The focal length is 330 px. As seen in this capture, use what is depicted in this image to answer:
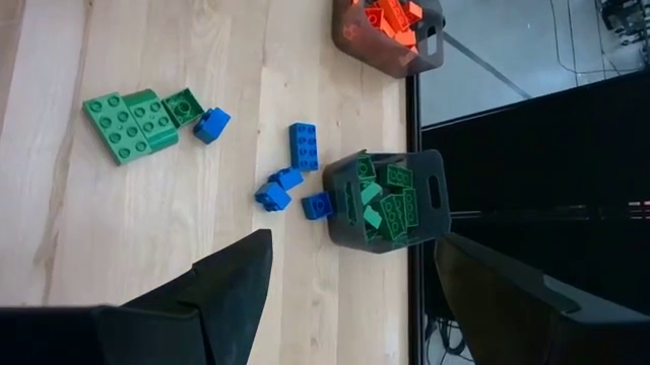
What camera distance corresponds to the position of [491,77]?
2860 mm

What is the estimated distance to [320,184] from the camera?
48.4cm

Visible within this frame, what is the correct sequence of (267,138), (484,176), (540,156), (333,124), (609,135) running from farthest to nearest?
1. (484,176)
2. (540,156)
3. (609,135)
4. (333,124)
5. (267,138)

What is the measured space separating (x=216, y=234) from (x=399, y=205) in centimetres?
29.8

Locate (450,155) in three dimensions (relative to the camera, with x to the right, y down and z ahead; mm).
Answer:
(668, -155, 1756)

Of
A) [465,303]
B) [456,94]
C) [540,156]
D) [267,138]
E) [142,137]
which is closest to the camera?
[465,303]

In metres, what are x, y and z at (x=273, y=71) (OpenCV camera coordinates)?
(-0.072, -0.157, 0.454)

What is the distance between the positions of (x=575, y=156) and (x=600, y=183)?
0.142 meters

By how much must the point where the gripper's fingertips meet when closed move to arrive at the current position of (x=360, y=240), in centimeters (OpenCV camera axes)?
(3.5, 5.6, 32.3)

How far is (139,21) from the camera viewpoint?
354mm

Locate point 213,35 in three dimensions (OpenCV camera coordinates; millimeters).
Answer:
(-139, -184, 405)

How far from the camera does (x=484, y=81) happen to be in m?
2.786

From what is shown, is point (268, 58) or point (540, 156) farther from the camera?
point (540, 156)

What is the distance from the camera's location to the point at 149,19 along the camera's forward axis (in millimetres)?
361

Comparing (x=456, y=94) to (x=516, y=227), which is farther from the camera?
(x=456, y=94)

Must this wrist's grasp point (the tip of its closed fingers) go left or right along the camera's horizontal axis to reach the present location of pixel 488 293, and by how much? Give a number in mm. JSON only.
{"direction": "right", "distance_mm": 28}

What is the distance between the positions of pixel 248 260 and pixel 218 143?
13.47 inches

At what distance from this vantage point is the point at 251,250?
83mm

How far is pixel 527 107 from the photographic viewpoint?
1.509 m

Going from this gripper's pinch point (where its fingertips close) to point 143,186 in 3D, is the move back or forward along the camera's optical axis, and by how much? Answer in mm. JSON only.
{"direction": "forward", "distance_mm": 231}

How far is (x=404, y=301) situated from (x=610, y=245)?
1016 millimetres

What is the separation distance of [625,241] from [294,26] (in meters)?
1.294

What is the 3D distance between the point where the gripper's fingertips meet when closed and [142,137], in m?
0.299

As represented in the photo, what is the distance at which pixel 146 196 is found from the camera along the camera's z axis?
34.1cm

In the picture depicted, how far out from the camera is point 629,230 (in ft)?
3.583

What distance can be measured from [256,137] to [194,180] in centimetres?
9.9

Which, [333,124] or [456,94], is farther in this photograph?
[456,94]
